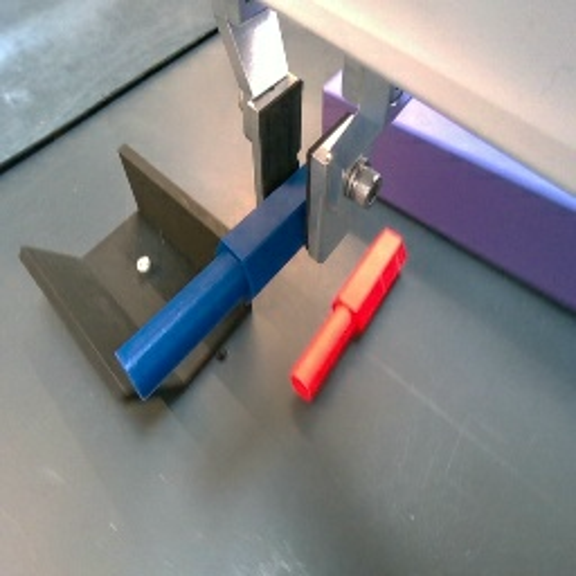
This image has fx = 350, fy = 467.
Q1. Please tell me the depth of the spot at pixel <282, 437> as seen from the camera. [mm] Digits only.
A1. 190

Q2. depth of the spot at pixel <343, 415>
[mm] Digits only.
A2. 194

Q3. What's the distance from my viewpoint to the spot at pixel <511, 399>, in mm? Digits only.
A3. 192

